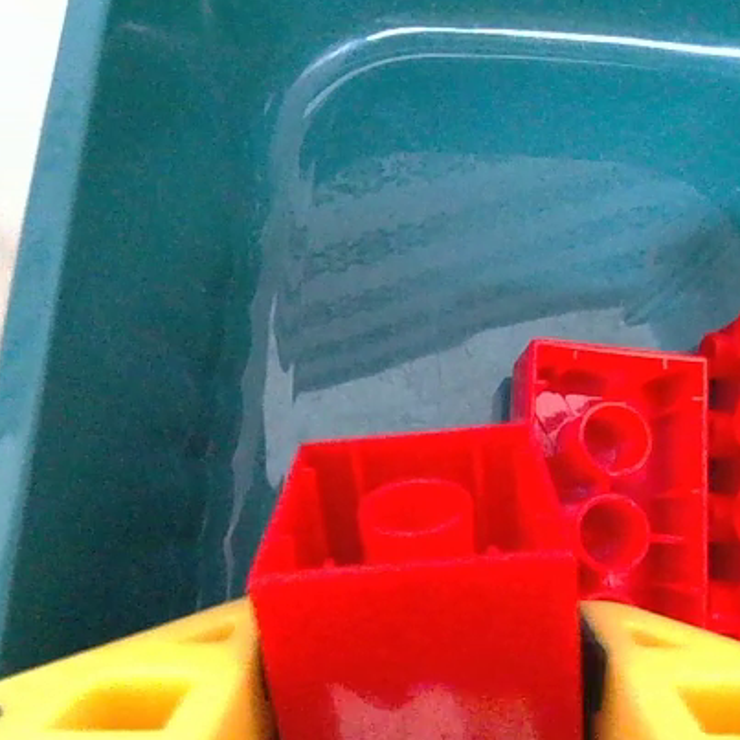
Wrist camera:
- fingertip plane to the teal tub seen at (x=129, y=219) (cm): 3.1
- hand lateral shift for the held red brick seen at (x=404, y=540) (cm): left by 0.3
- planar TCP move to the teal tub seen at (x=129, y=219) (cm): left by 4.3, up by 4.7
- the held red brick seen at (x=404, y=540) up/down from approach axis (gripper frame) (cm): up by 2.1
